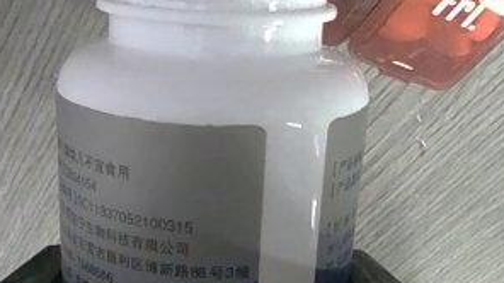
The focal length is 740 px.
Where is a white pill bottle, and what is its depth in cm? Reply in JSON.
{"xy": [210, 101], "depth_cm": 9.8}
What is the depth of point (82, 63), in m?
0.107
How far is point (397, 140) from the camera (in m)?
0.206
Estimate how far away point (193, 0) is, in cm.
9.9
